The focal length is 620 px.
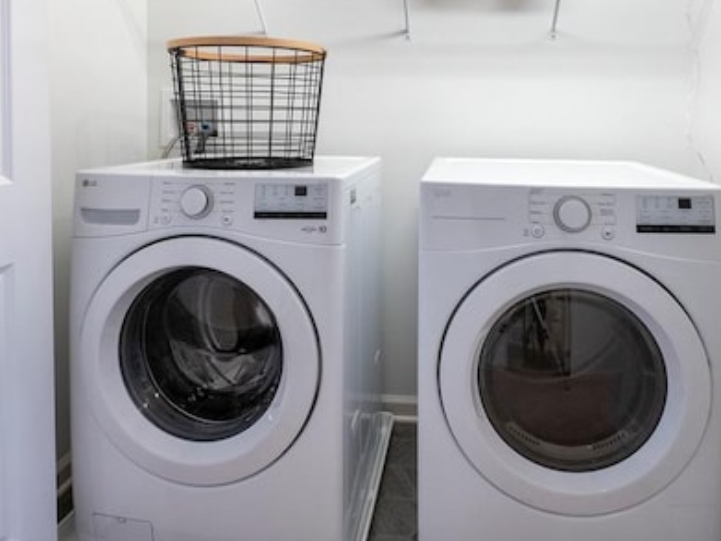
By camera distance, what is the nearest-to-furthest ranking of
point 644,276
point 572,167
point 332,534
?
point 644,276, point 332,534, point 572,167

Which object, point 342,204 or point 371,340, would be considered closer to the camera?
point 342,204

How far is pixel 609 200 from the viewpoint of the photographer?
118 cm

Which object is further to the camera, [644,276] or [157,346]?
[157,346]

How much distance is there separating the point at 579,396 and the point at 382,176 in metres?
1.05

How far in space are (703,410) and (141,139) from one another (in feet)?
6.10

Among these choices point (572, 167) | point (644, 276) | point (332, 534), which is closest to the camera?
point (644, 276)

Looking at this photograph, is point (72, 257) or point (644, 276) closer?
point (644, 276)

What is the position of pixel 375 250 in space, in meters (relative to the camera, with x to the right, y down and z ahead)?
(0.05, -0.06, 1.79)

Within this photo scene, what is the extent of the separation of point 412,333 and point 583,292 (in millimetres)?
950

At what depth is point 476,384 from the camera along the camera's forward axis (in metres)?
1.28

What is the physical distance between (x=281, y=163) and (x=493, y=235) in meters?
0.62

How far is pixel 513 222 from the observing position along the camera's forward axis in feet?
3.98

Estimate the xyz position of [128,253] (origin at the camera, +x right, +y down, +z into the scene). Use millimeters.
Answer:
(-486, -39, 1379)

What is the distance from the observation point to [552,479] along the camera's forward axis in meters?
1.25

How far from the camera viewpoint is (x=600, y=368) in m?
1.29

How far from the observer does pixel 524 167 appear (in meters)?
1.62

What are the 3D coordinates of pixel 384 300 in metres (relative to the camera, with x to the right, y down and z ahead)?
(0.09, 0.10, 2.11)

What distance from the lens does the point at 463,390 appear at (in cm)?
126

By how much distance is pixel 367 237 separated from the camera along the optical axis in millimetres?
1641

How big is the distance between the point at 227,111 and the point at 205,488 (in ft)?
3.81

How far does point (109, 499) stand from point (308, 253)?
28.2 inches

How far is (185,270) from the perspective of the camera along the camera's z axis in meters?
1.41
